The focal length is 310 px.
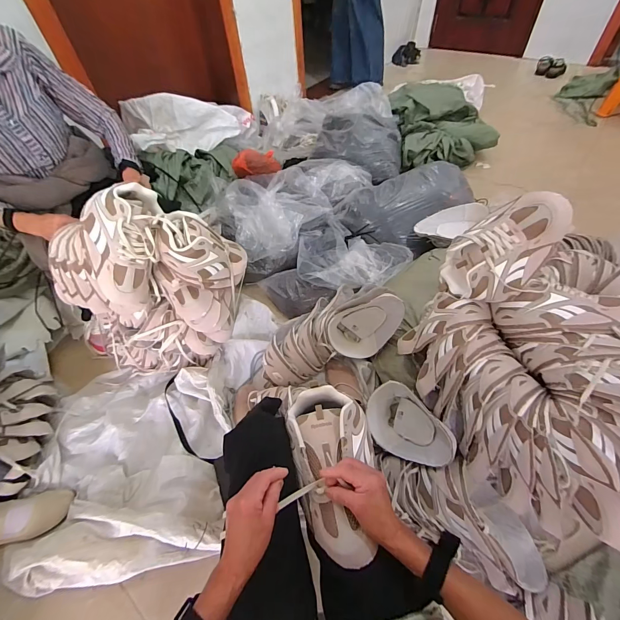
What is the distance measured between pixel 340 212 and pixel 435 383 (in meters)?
0.872

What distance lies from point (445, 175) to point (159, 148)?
1340 mm

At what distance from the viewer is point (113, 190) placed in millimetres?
633

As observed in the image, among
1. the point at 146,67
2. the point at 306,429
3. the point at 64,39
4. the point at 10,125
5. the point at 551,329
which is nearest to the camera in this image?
the point at 306,429

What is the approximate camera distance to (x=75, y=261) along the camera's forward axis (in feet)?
2.266

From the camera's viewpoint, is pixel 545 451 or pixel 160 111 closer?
pixel 545 451

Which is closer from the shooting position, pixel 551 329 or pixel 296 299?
pixel 551 329

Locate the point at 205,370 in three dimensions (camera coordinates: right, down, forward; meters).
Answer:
(-0.314, 0.183, 0.940)

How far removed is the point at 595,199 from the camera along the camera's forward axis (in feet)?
5.162

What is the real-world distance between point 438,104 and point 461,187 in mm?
638

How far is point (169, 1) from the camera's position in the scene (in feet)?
5.506

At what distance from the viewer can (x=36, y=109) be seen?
0.813 metres

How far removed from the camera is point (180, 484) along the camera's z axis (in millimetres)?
761

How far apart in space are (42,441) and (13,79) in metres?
0.926

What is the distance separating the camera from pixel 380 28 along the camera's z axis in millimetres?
2139

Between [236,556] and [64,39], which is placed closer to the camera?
[236,556]

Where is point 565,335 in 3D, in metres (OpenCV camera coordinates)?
(0.479, 0.047, 0.585)

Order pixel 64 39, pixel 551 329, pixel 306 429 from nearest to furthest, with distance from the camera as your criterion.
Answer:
pixel 306 429, pixel 551 329, pixel 64 39

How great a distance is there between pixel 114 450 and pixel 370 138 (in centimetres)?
158.4

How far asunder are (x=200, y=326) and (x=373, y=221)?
78.8cm

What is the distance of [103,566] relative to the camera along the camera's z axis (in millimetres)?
633

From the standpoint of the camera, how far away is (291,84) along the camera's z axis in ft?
6.867

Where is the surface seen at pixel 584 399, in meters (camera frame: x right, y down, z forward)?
(0.463, 0.151, 0.527)
